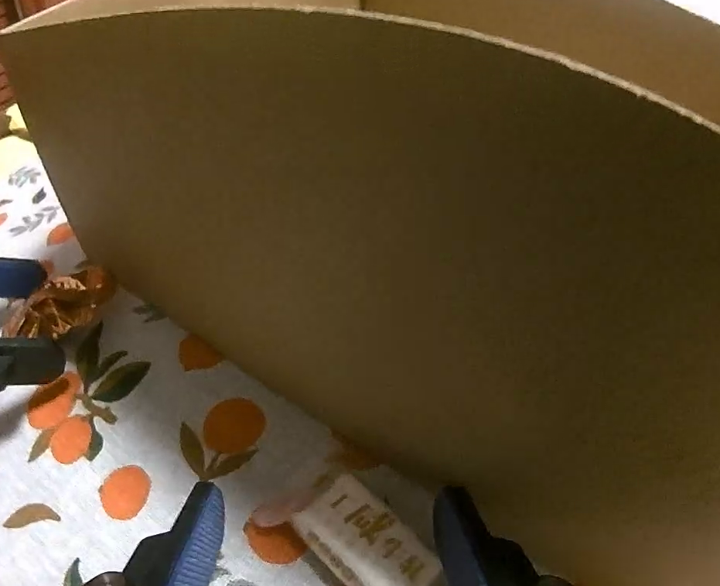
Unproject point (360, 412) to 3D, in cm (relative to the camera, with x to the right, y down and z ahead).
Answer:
(0.0, 3.2, 12.3)

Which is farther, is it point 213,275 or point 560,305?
point 213,275

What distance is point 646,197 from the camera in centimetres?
4.4

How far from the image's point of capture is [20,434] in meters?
0.14

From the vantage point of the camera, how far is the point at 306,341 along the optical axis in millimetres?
115

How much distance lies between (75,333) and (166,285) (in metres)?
0.06

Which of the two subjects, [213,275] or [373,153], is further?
[213,275]

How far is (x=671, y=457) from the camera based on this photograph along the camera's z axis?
62 millimetres

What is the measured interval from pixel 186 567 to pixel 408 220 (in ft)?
0.26

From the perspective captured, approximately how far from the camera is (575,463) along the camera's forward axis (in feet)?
0.26

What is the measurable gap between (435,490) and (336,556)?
36mm

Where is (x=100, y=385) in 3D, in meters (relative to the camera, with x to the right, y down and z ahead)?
(-0.096, 0.032, 0.155)

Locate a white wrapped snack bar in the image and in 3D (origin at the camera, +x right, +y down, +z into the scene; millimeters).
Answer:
(376, 550), at (5, 63, 106)

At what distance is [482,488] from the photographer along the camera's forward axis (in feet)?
0.35

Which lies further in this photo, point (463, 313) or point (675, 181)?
point (463, 313)

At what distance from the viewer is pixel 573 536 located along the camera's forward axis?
0.10 metres

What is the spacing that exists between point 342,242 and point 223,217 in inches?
1.30

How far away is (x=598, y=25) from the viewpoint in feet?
0.67

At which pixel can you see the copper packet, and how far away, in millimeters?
(63, 306), 155 millimeters
